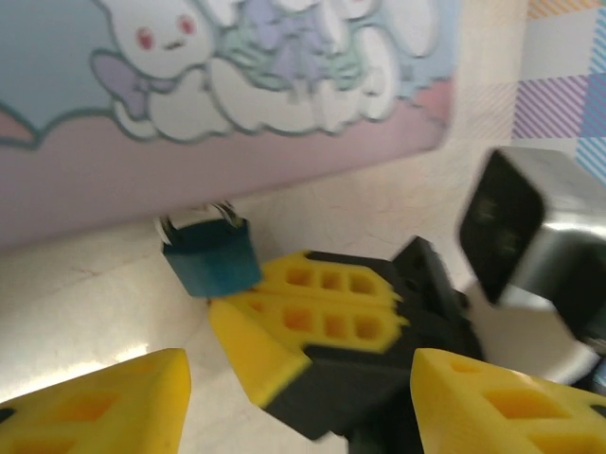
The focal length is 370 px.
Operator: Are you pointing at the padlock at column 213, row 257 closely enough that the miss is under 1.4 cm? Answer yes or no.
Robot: no
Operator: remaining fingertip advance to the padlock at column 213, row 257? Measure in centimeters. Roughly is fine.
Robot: 2
